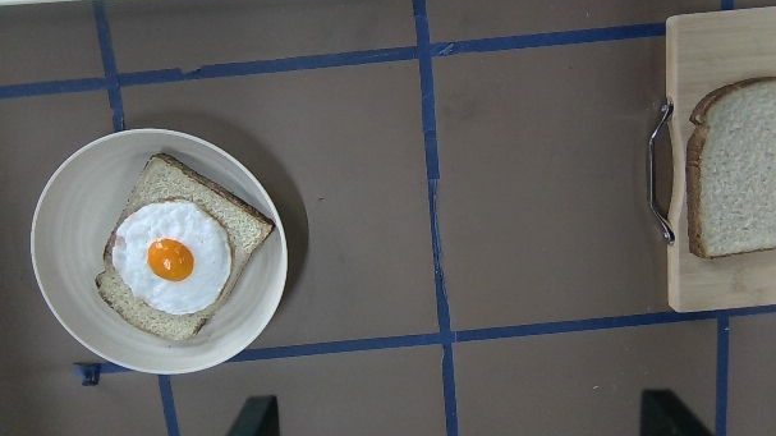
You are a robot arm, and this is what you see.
With columns numbered from the right edge, is the column shift that would bring the plate at <81, 203> to the centre positive or negative? Answer: negative
Turning the photo upside down by flipping it top to bottom, on which side would the bread at <166, 179> appear, right or left? Answer: left
Should the camera pan right to bring the bread at <166, 179> to the centre of the shot? Answer: no
